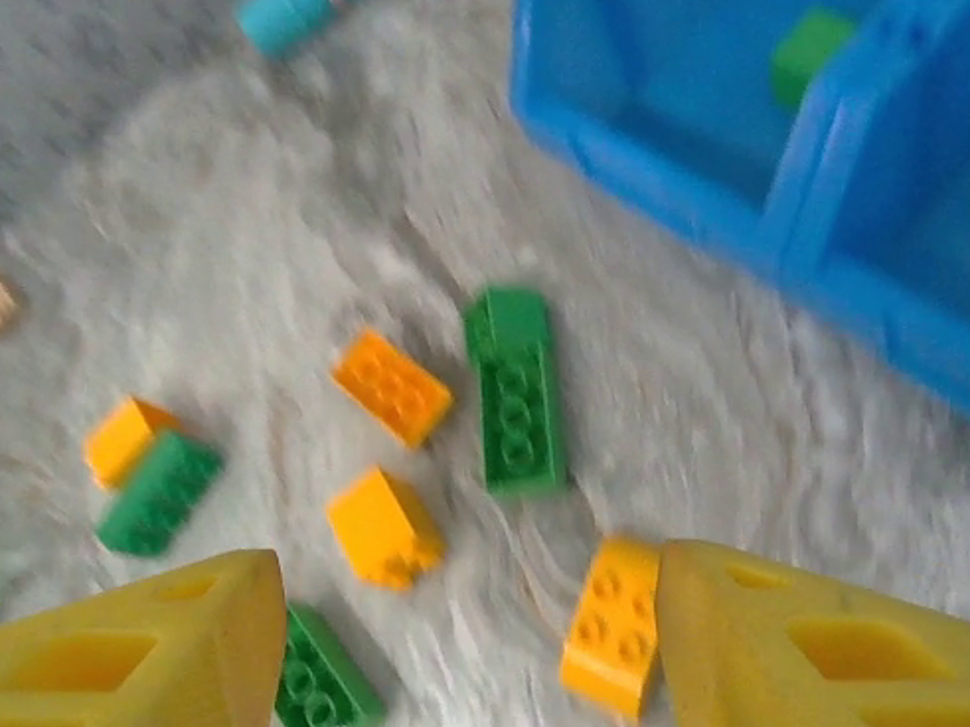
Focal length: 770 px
| sideways alignment to the blue tray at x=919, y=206 | Right: 188mm |
| the orange brick at x=125, y=437 lateral offset relative to the gripper | Left: 180mm |
| the orange lego at x=378, y=378 separation from fingertips | 285mm |
| fingertips to the green lego at x=168, y=483 | 341mm |
| TCP approach distance the blue tray | 230mm |
| axial distance tip to the orange brick at x=125, y=437 | 269mm |
